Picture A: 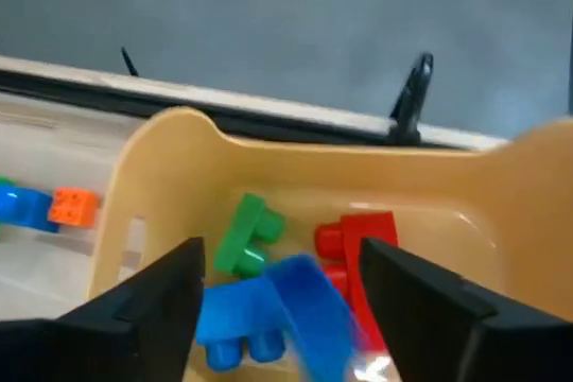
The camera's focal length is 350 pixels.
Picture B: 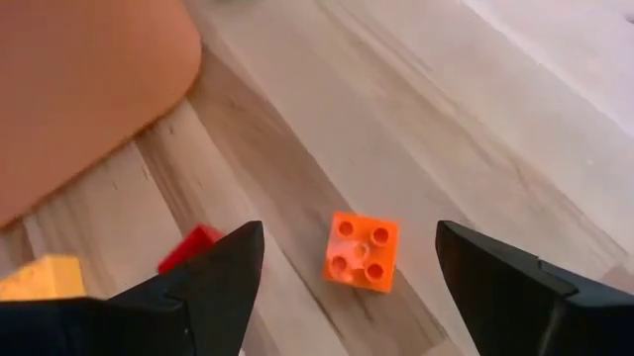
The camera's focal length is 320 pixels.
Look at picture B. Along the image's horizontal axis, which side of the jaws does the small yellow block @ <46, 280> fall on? left
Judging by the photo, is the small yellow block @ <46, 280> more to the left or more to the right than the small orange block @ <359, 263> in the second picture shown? left
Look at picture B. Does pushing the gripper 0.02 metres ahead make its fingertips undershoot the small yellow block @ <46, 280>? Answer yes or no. yes
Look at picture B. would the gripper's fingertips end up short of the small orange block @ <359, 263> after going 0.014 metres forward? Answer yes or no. yes
